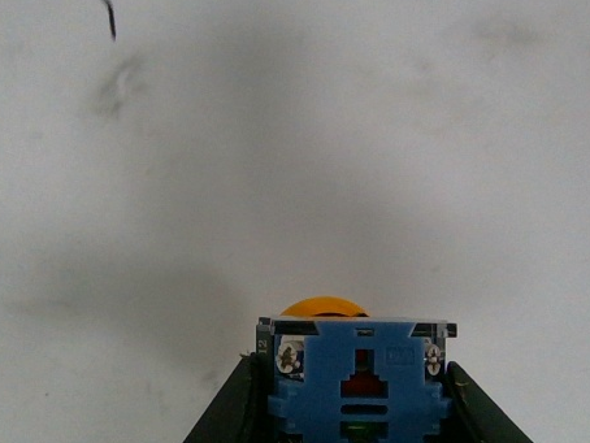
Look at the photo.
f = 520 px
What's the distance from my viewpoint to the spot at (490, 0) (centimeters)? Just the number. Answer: 24.7
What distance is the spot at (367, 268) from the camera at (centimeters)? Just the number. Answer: 20.5
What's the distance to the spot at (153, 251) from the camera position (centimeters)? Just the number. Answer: 20.0
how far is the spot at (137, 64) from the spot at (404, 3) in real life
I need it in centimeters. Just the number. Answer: 12.4
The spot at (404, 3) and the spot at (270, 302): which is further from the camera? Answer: spot at (404, 3)
